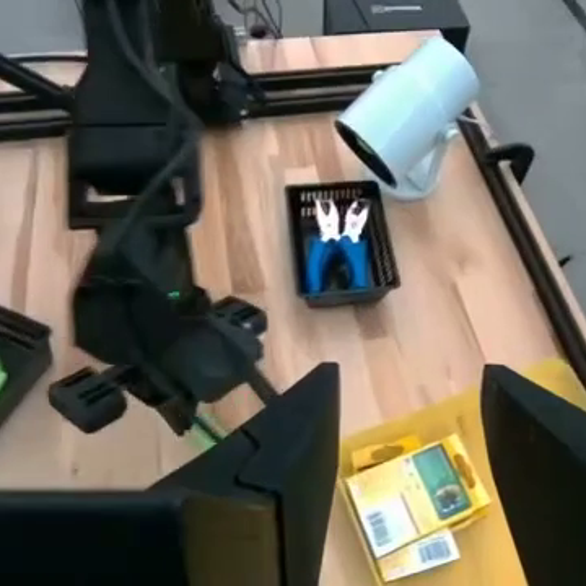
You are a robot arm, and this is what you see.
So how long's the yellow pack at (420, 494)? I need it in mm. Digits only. 113
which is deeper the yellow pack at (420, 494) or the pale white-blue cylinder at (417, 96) pale white-blue cylinder
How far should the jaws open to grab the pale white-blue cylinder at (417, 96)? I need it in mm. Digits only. 103
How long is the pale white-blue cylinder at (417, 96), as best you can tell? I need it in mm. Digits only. 155
